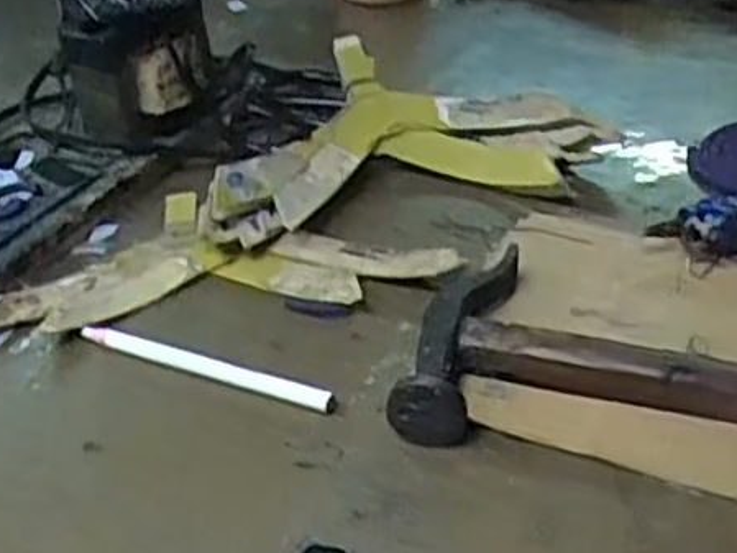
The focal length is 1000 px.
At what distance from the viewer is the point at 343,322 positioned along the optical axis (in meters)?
0.49

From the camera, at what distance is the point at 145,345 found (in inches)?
19.02

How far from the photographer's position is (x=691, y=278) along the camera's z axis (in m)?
0.50

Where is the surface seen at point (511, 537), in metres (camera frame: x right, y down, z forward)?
(0.054, 0.099, 0.379)

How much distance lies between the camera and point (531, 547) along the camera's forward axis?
0.37 metres

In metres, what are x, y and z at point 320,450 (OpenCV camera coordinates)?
(-0.020, 0.074, 0.427)

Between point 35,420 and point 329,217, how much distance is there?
19.4cm

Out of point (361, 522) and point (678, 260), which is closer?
point (361, 522)

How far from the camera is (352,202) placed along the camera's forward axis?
1.897ft

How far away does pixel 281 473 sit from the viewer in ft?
1.37

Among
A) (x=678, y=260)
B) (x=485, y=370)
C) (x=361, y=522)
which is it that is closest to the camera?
(x=361, y=522)

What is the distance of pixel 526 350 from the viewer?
431 mm

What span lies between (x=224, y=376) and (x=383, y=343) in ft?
0.25

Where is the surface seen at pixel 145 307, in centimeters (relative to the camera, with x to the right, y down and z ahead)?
(-11.5, 1.6, 52.1)

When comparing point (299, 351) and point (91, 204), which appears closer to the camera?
point (299, 351)

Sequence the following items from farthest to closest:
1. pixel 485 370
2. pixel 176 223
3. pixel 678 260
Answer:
pixel 176 223, pixel 678 260, pixel 485 370

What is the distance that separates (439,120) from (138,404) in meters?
0.26

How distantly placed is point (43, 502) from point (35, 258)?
17.1 cm

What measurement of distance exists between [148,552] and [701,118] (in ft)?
1.85

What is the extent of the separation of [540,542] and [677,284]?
176 millimetres

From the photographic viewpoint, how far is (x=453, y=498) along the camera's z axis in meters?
0.40

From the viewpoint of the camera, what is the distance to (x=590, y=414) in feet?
1.39

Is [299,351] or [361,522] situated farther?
[299,351]
